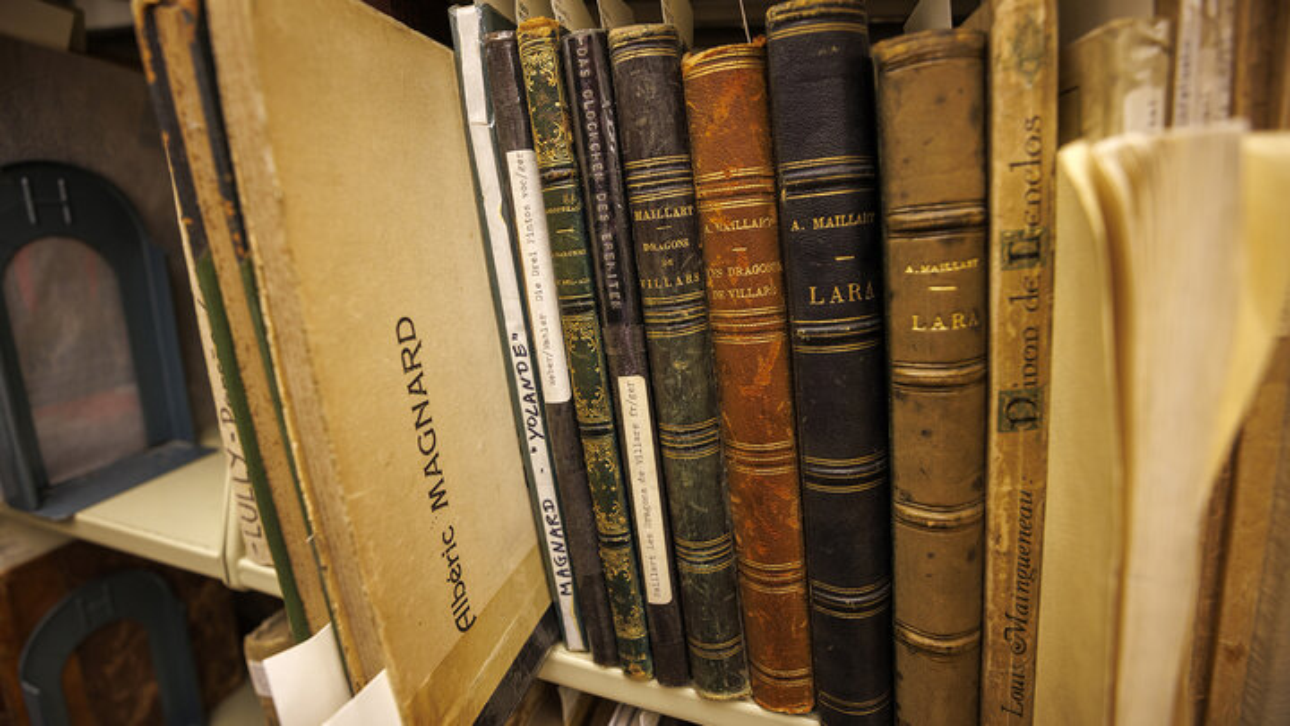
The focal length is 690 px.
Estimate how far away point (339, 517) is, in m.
0.226
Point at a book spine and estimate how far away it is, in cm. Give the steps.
Pixel: (679, 348)
Opposite edges: (642, 25), (722, 692)
Span in pixels = √((722 − 642)² + (692 − 25)²) = 672 px
True span ≈ 27.4 cm
Depth = focal length × true span / span in pixels = 690 × 27.4 / 672 = 28.1 cm
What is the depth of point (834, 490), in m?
0.273
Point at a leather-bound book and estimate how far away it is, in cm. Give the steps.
Pixel: (751, 363)
Opposite edges: (724, 51), (789, 712)
Span in pixels = √((789 − 724)² + (712 − 51)²) = 664 px
True span ≈ 26.5 cm
Depth = focal length × true span / span in pixels = 690 × 26.5 / 664 = 27.5 cm
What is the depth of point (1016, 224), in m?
0.226
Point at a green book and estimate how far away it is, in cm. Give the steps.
Pixel: (586, 336)
Opposite edges: (538, 18), (640, 669)
Span in pixels = √((640 − 538)² + (669 − 18)²) = 659 px
True span ≈ 28.1 cm
Depth = focal length × true span / span in pixels = 690 × 28.1 / 659 = 29.4 cm
